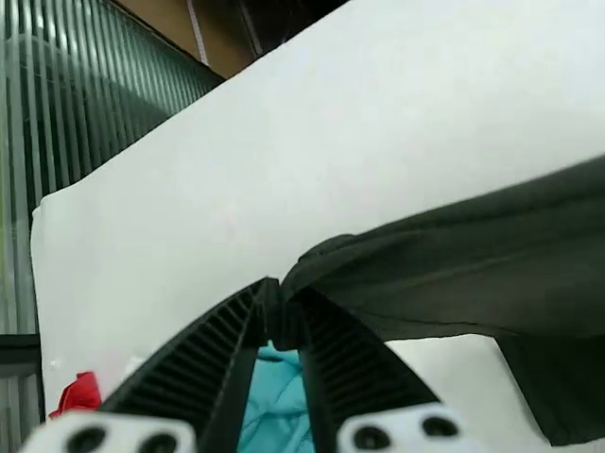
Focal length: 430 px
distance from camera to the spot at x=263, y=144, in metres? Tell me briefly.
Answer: I'd estimate 0.425 metres.
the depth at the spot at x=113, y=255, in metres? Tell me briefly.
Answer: Roughly 0.491 metres from the viewpoint.
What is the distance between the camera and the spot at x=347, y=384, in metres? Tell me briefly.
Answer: Somewhere near 0.089 metres.
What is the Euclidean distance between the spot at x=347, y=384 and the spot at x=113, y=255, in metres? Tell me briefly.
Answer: Straight line: 0.461 metres.
